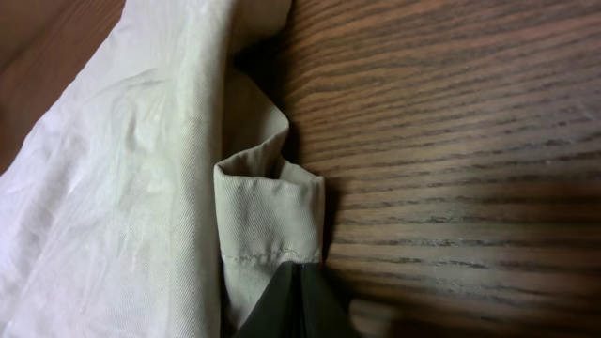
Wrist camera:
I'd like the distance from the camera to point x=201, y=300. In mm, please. Approximately 98 mm
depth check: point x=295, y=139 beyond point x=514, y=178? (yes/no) Yes
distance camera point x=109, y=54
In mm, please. Approximately 200 mm
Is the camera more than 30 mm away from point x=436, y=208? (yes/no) Yes
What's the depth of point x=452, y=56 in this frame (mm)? Approximately 86 mm
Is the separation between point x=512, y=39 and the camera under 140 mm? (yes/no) Yes
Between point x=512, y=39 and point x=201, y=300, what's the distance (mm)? Approximately 117 mm
